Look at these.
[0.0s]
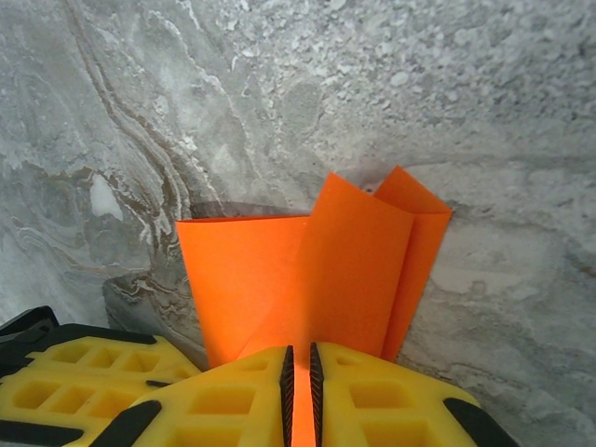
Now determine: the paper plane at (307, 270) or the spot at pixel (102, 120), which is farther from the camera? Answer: The spot at pixel (102, 120)
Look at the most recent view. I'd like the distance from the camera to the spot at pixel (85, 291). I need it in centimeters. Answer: About 17.2 centimetres
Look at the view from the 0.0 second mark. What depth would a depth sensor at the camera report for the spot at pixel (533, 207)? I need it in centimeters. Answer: About 6.3 centimetres
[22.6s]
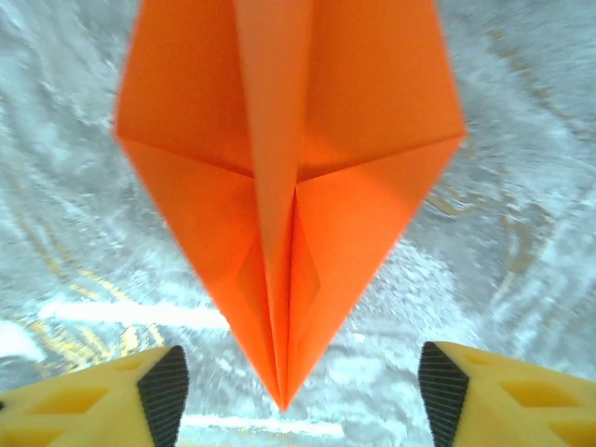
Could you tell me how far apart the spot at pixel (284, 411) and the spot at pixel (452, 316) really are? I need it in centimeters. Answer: About 8.4 centimetres
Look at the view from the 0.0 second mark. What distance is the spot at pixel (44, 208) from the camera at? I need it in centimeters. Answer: About 17.4 centimetres
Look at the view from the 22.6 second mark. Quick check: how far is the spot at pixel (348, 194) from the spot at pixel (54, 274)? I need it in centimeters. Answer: About 10.4 centimetres
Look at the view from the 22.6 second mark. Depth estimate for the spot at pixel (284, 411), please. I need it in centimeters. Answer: About 15.9 centimetres
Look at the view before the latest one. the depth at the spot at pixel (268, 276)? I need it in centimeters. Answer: About 9.8 centimetres
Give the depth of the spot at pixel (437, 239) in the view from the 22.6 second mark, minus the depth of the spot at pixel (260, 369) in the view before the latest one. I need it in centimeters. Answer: 6.3 centimetres
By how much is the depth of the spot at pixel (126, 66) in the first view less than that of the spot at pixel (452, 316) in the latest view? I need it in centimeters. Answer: 4.0 centimetres
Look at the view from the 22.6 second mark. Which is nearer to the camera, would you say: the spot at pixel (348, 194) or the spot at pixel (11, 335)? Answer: The spot at pixel (348, 194)
